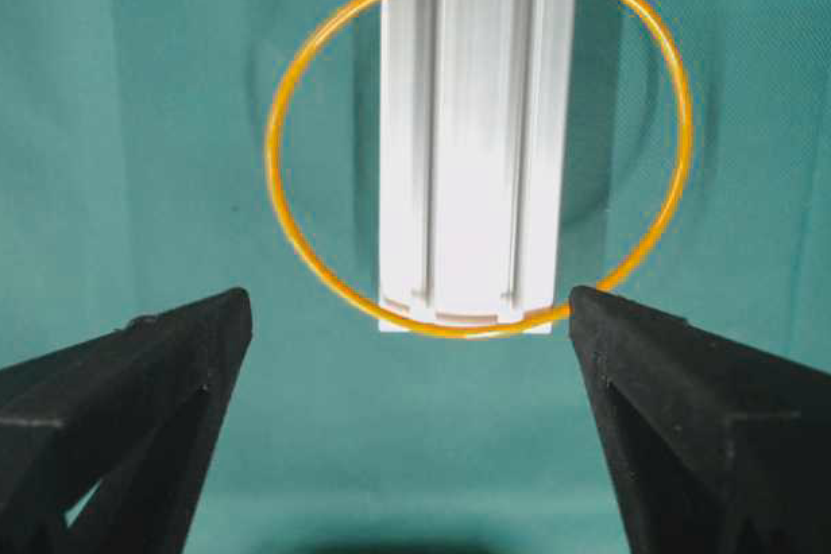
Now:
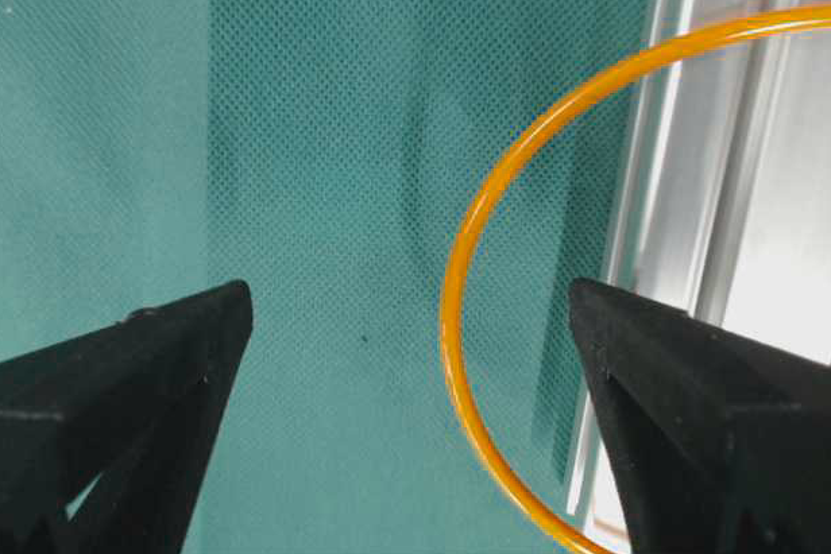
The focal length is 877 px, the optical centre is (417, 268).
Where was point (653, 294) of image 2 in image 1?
[396, 143]
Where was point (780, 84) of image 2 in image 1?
[445, 6]
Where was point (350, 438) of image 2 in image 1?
[235, 283]
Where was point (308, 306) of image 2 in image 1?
[194, 189]
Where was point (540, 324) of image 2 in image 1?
[348, 185]
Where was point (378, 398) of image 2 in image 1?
[250, 251]
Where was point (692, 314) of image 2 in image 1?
[422, 154]
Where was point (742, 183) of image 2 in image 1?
[436, 69]
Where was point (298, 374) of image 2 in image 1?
[194, 238]
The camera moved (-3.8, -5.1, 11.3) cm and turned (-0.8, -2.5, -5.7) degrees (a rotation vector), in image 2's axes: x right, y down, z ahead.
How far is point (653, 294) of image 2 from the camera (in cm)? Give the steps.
In image 1: (396, 143)
Lens distortion: small
Without the rotation = (396, 143) rotated by (0.8, 2.5, 5.7) degrees = (447, 131)
Disparity in x = 447 - 653 = -206 px
Pixels from centre = 447 - 417 = 30 px
Depth = (focal length · move right - pixels from centre · move ahead) / disparity = (877 · (-3.8) - 30 · 11.3) / (-206) = (-3332.6 - 339) / (-206) = -3671.6 / (-206) = 17.8 cm
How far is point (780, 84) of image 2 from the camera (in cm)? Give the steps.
In image 1: (445, 6)
Lens distortion: small
Without the rotation = (445, 6) rotated by (0.8, 2.5, 5.7) degrees = (510, -2)
Disparity in x = 510 - 780 = -270 px
Pixels from centre = 510 - 417 = 93 px
Depth = (focal length · move right - pixels from centre · move ahead) / disparity = (877 · (-3.8) - 93 · 11.3) / (-270) = (-3332.6 - 1050.9) / (-270) = -4383.5 / (-270) = 16.2 cm
